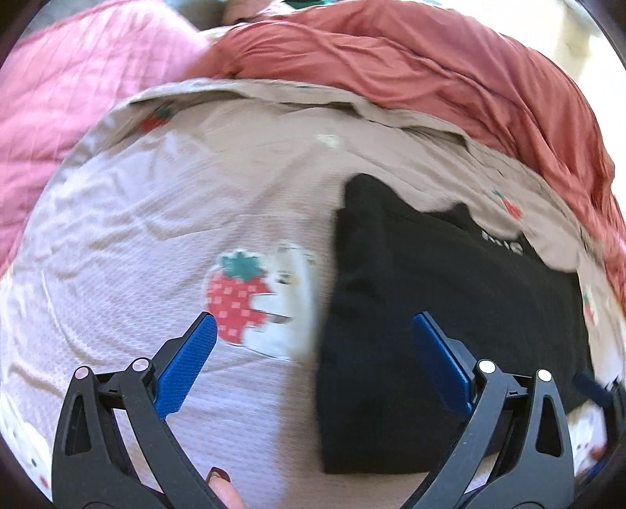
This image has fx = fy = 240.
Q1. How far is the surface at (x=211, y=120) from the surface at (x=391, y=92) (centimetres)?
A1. About 31.0 centimetres.

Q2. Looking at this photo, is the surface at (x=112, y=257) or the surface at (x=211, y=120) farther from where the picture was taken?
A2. The surface at (x=211, y=120).

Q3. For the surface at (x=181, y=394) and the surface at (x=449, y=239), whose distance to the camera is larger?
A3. The surface at (x=449, y=239).

